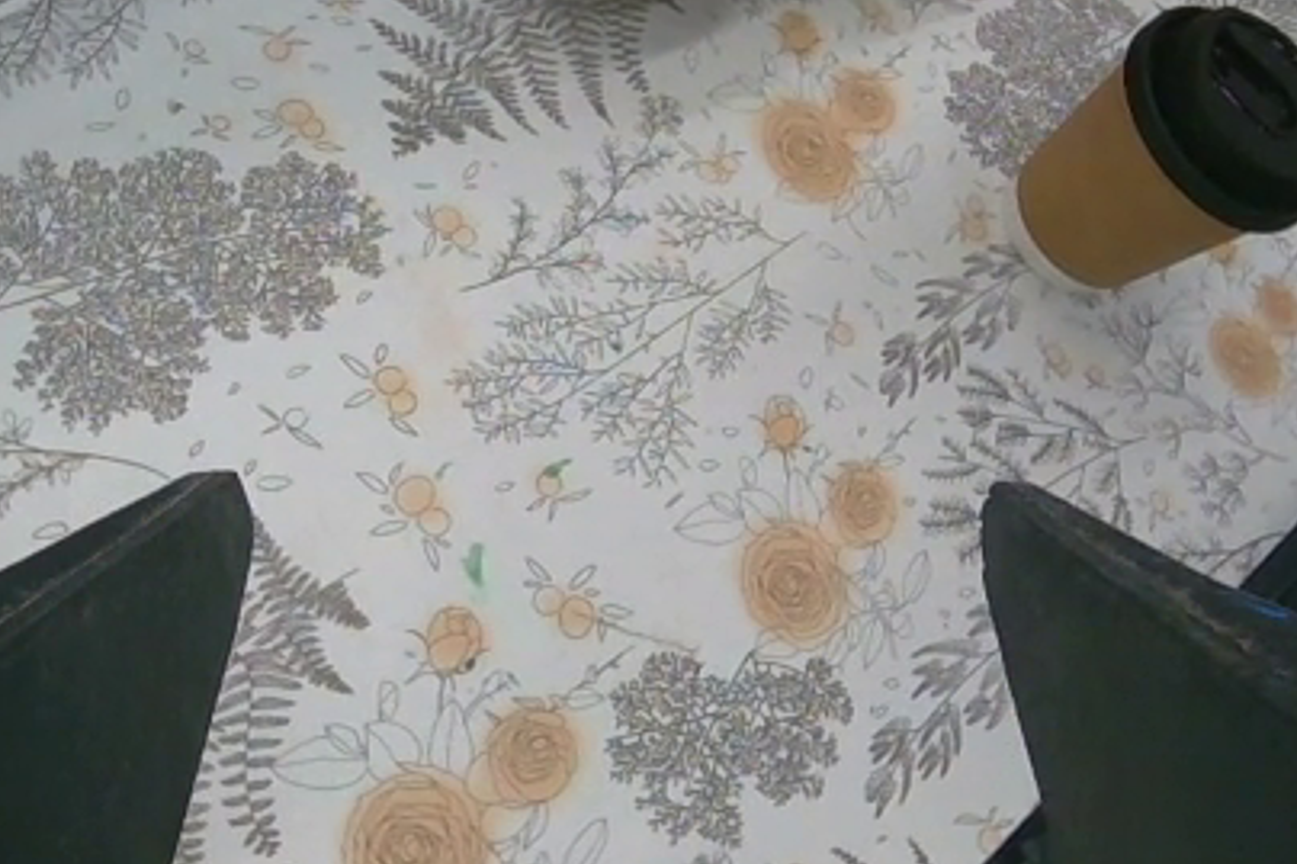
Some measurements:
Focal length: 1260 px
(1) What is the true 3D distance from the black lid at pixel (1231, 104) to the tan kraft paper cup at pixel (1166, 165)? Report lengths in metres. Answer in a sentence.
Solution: As the crow flies, the black lid at pixel (1231, 104) to the tan kraft paper cup at pixel (1166, 165) is 0.029 m.
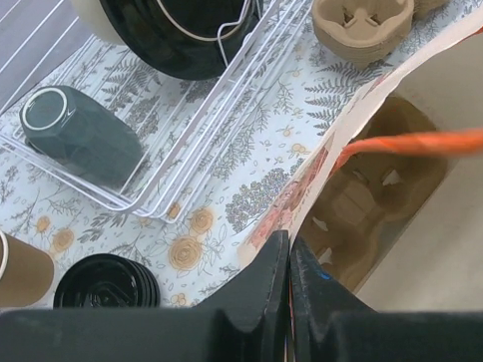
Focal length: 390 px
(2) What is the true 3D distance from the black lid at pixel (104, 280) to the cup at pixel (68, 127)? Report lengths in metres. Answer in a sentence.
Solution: As the crow flies, the black lid at pixel (104, 280) to the cup at pixel (68, 127) is 0.156 m.
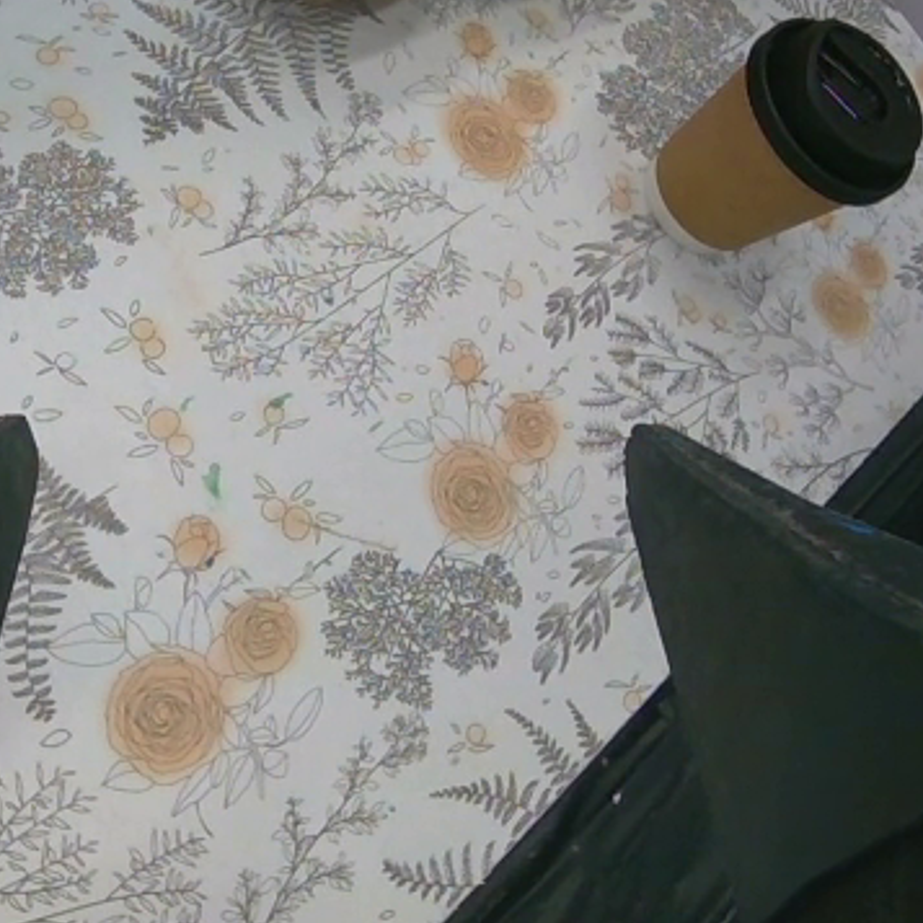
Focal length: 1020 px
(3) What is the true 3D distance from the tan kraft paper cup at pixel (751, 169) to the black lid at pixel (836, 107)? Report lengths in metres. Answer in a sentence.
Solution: As the crow flies, the tan kraft paper cup at pixel (751, 169) to the black lid at pixel (836, 107) is 0.042 m.
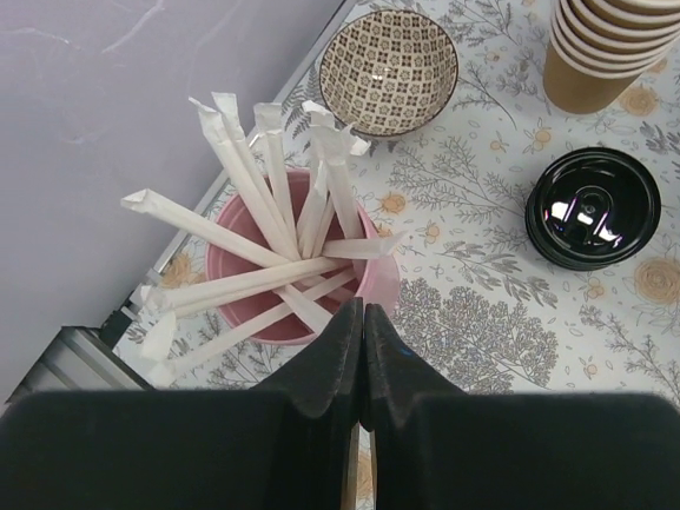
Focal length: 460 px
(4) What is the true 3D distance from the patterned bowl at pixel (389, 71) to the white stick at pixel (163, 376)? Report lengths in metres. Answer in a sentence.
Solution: As the crow flies, the patterned bowl at pixel (389, 71) to the white stick at pixel (163, 376) is 0.313 m.
